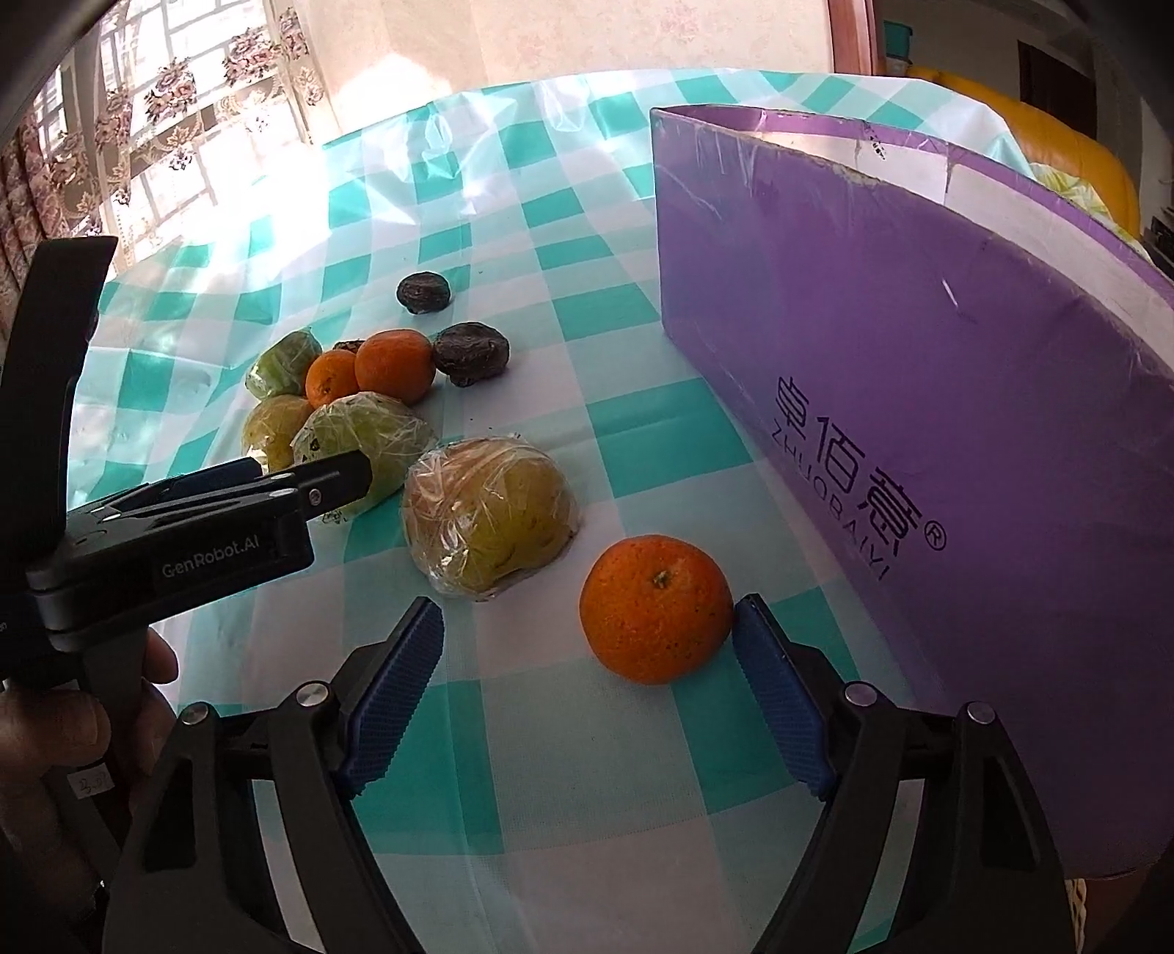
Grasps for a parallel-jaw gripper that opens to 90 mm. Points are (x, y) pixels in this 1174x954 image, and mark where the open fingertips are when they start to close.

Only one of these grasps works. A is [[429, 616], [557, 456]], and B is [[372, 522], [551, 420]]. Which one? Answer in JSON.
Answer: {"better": "A", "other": "slips"}

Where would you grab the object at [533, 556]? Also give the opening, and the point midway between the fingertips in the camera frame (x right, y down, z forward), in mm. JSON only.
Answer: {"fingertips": [[393, 578], [587, 466]], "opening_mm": 83, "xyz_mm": [-36, 13, 159]}

